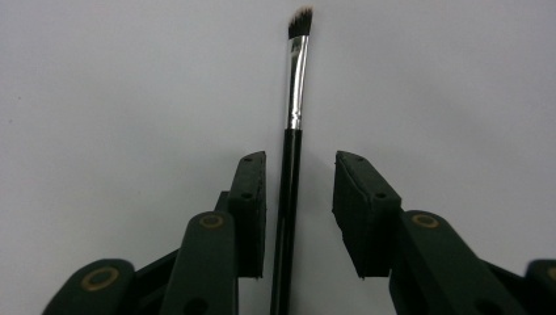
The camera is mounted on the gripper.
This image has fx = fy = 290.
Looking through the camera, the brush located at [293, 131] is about 12.1 centimeters away.
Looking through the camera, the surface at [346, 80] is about 12.6 centimeters away.
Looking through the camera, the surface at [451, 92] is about 12.9 centimeters away.
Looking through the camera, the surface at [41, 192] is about 11.1 centimeters away.
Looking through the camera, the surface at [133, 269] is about 5.8 centimeters away.
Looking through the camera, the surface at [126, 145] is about 11.6 centimeters away.
